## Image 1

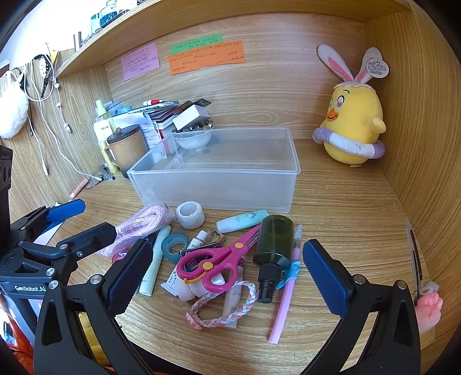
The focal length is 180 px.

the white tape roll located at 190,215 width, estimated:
0.04 m
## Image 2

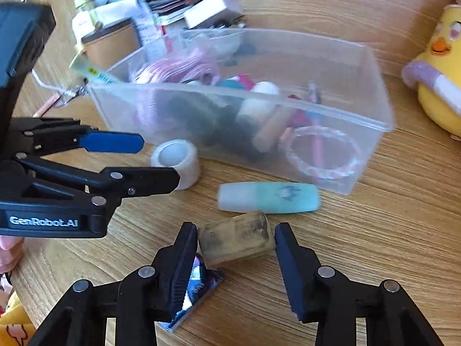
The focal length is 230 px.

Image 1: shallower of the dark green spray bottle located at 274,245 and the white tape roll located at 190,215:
the dark green spray bottle
